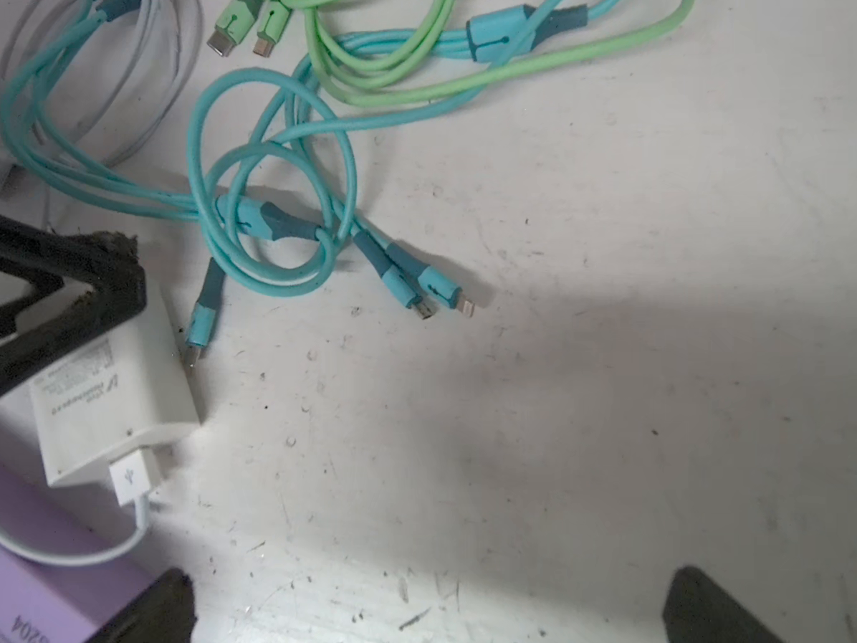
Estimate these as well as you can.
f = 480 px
The remaining forward travel before the fingers are even with the purple power strip is 3.1 centimeters.
The gripper's vertical error to the purple power strip, expressed in its own frame, is 5.1 centimeters down.
To grasp the purple power strip, the jaws have to slide left.
